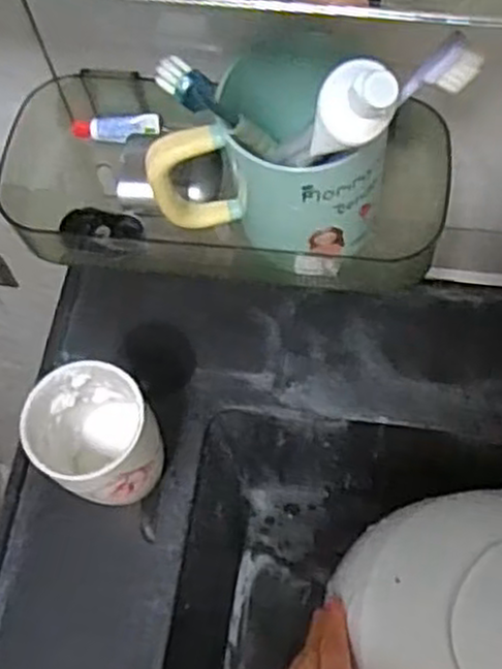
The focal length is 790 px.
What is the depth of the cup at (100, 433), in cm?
51.2
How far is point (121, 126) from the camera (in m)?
0.48
